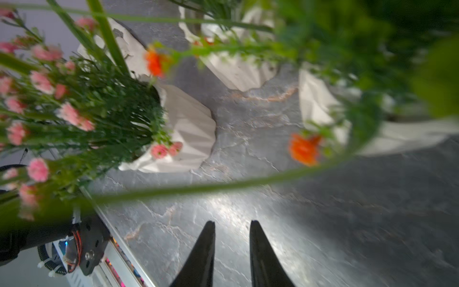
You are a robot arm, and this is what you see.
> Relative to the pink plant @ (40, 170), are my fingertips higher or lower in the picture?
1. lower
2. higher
1. lower
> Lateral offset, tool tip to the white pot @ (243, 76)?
1.1cm to the right.
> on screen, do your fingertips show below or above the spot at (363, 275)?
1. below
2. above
2. above
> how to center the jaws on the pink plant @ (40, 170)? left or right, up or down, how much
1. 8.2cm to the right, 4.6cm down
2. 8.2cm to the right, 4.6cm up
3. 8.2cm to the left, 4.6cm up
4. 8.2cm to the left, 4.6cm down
3. 8.2cm to the left, 4.6cm up
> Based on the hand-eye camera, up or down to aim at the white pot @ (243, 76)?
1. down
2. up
2. up
